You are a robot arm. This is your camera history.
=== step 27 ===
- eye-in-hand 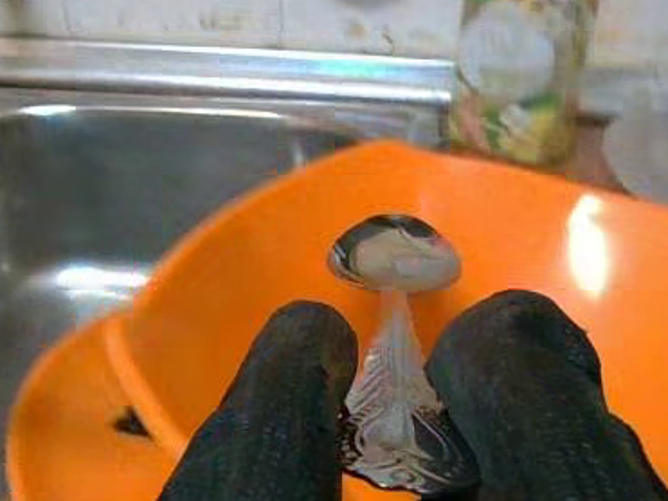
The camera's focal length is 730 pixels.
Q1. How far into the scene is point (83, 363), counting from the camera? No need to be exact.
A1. About 23 cm.

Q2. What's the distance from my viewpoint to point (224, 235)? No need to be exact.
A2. About 23 cm.

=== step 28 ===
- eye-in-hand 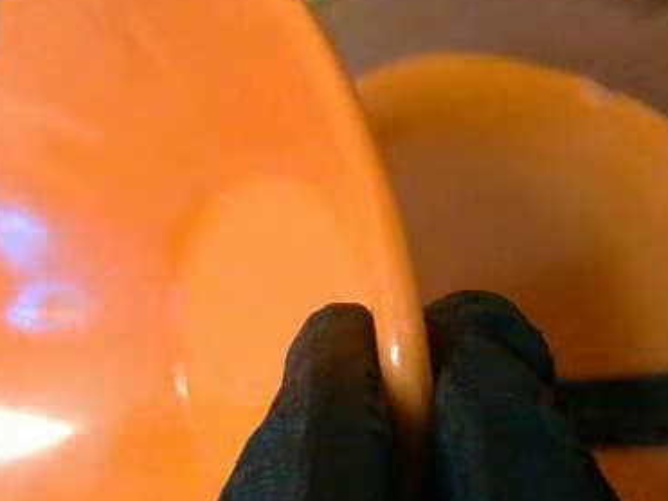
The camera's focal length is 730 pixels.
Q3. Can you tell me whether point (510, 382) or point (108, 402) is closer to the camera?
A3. Point (510, 382).

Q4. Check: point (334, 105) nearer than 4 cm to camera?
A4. No.

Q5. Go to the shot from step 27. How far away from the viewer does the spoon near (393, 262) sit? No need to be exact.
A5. About 21 cm.

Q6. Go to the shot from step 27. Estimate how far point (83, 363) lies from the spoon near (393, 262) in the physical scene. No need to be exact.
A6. About 10 cm.

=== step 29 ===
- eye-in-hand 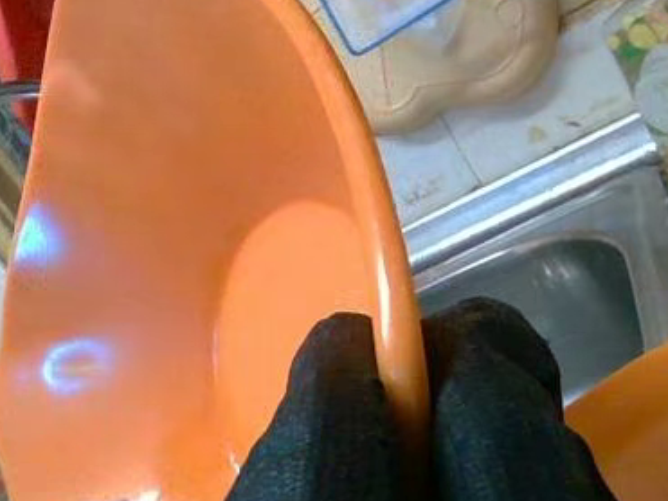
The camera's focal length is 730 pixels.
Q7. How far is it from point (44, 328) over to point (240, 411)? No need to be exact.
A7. About 8 cm.

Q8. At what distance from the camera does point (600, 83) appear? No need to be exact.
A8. About 54 cm.

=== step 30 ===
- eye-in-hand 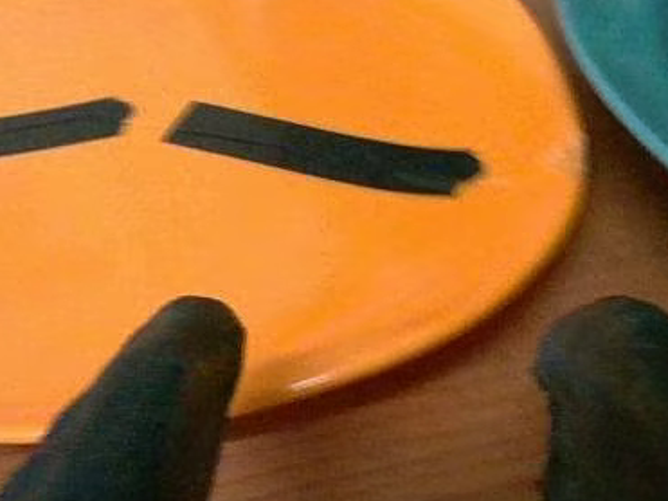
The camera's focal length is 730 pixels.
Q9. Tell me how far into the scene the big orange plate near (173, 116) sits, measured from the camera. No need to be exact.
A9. About 19 cm.

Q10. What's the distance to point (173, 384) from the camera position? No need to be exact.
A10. About 8 cm.

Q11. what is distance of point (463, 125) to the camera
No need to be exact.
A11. About 17 cm.

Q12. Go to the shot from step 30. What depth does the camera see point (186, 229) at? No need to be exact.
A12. About 16 cm.

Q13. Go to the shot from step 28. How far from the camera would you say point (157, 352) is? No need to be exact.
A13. About 21 cm.

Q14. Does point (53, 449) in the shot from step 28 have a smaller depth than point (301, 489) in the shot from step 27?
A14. No.

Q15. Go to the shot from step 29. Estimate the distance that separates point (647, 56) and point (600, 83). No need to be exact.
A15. About 13 cm.

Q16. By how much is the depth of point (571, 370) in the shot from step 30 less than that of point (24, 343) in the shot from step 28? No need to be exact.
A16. 14 cm.

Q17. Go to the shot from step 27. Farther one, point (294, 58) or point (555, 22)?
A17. Point (294, 58).

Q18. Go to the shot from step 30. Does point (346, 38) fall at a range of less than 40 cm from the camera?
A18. Yes.

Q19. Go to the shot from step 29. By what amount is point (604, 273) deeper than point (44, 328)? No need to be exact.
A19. About 23 cm.

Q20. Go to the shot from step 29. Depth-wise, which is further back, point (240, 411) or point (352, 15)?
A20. Point (352, 15).

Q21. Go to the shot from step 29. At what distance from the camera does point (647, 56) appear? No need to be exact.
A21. About 41 cm.

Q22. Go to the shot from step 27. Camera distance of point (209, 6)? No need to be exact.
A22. About 58 cm.

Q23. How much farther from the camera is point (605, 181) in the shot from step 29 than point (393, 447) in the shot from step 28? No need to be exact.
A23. 45 cm.

